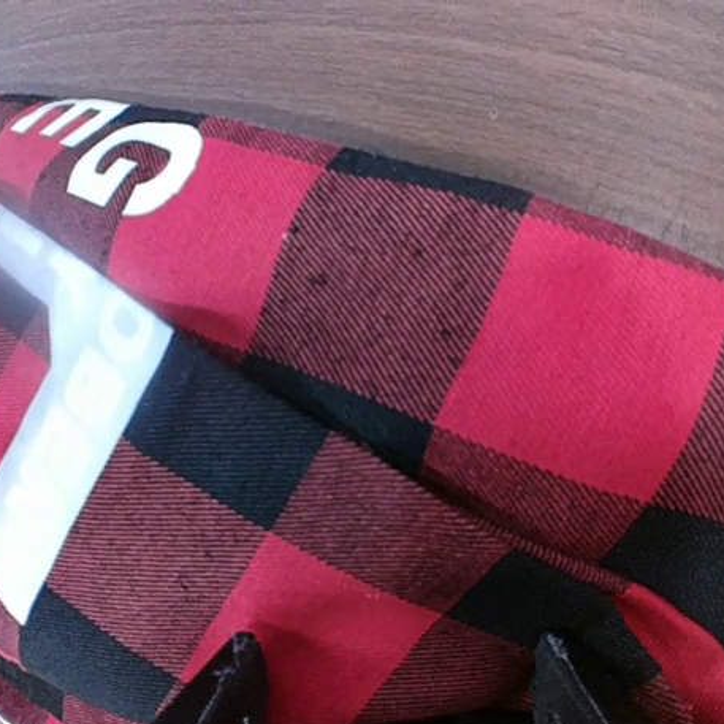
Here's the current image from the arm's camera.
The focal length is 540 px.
Q: What's the distance from my viewpoint to the white label located at (x=106, y=341)?
a. 46 cm b. 10 cm c. 21 cm
A: b. 10 cm
Q: Is the flannel positioned less than 3 cm from the arm's fingertips?
a. No b. Yes
A: a. No
Q: What is the lateral distance, with direction, from the gripper tips to the white label located at (x=106, y=341)?
a. right 6 cm b. left 6 cm
A: b. left 6 cm
Q: I want to point straight at the white label located at (x=106, y=341). In my camera view, up or down?
a. up b. down
A: a. up
